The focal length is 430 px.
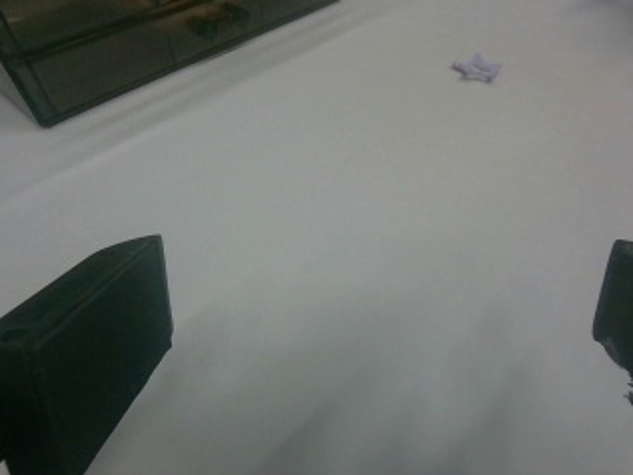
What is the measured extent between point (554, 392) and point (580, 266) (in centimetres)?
5.8

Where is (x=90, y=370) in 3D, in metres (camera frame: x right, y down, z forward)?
(-0.034, 0.020, 0.068)

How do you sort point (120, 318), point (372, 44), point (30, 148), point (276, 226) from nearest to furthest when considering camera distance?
point (120, 318)
point (276, 226)
point (30, 148)
point (372, 44)

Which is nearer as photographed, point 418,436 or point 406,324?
point 418,436

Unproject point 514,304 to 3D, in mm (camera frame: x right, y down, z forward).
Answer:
(74, 25, 158)

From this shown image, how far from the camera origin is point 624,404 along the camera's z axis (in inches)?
5.26

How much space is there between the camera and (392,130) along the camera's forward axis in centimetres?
22.8

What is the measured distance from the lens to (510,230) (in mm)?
181

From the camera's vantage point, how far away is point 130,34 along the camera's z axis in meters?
0.237

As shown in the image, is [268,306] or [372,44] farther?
[372,44]

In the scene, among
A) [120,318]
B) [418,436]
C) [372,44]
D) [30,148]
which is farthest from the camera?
[372,44]

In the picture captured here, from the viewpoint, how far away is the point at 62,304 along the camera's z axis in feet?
0.218

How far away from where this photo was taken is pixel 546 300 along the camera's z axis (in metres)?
0.159

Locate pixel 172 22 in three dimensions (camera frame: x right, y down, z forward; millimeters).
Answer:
(-81, -122, 250)

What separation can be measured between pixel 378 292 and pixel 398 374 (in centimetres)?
3.2

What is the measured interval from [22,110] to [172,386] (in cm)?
18.5

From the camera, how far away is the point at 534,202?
192mm

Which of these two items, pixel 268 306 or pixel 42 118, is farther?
pixel 42 118

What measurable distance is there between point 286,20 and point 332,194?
0.175m

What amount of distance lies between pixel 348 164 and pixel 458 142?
0.197ft

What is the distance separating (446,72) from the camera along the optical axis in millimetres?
266

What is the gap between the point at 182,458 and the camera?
5.04 inches

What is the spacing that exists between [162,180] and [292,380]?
11.5 centimetres
